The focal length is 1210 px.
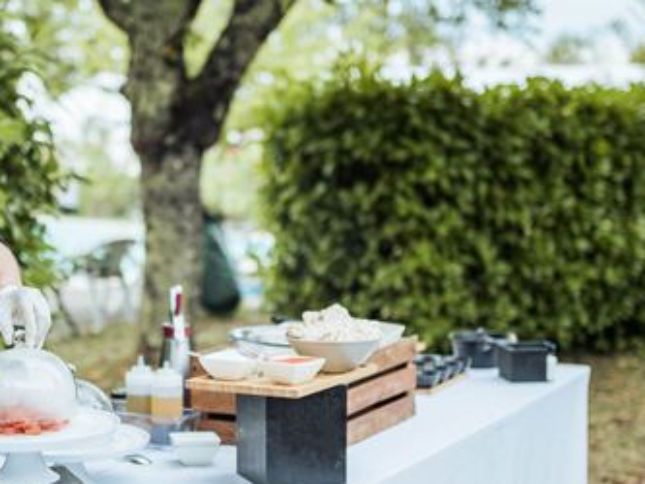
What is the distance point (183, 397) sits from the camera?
2903mm

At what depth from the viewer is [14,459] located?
6.93 ft

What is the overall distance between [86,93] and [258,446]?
16633 millimetres

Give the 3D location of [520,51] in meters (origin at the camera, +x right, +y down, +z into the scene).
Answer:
(3.61, -3.50, 22.83)

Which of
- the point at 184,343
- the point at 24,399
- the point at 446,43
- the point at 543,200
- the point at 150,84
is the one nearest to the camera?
the point at 24,399

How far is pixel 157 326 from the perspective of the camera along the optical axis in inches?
303

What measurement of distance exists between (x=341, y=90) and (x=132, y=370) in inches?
221

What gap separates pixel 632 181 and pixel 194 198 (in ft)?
12.3

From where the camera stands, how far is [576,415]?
415cm

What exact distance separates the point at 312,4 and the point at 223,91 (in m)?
12.0

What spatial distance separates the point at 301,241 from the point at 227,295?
342cm

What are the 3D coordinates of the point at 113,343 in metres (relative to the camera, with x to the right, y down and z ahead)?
(-1.83, 0.89, 10.49)

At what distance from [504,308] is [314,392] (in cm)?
621

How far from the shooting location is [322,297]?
28.5ft

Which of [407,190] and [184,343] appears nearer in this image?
[184,343]

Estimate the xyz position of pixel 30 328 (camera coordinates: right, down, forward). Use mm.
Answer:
(-568, 167, 2317)

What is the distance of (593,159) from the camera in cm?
917

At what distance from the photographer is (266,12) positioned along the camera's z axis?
6.98 m

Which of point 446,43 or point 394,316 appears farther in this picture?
point 446,43

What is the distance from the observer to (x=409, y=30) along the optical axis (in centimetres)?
1769

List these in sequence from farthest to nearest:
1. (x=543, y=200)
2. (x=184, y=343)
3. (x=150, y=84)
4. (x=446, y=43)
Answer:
(x=446, y=43), (x=543, y=200), (x=150, y=84), (x=184, y=343)

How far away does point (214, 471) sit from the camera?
2.71 meters

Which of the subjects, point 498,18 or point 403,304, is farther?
point 498,18
